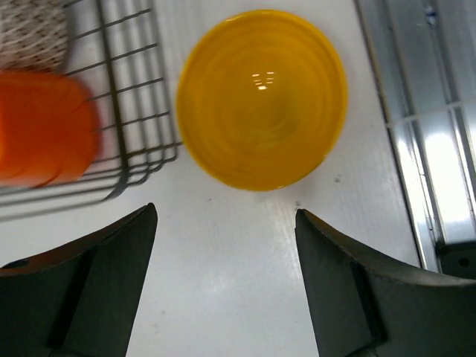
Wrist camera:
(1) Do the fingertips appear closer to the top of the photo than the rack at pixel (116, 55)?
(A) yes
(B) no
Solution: B
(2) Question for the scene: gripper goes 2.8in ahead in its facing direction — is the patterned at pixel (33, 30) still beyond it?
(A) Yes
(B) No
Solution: A
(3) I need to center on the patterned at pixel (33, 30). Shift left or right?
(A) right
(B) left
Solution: B
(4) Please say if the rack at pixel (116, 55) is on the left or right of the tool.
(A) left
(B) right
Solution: A
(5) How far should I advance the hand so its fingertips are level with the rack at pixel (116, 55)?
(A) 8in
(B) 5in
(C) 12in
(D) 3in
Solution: A
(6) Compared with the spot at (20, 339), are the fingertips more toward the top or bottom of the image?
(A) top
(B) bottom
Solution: A
